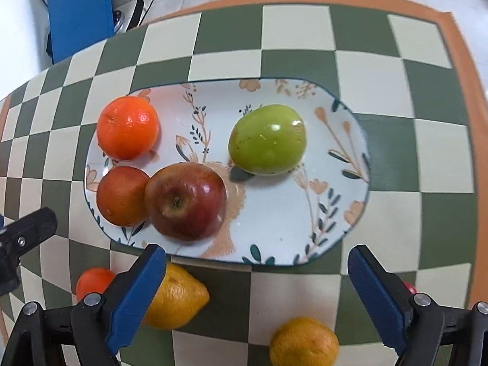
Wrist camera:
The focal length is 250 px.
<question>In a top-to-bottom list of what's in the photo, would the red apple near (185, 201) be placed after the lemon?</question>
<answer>No.</answer>
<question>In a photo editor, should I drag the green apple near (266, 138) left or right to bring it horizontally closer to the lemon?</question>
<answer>Left.</answer>
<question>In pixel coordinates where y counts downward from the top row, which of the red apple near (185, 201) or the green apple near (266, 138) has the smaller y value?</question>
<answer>The green apple.</answer>
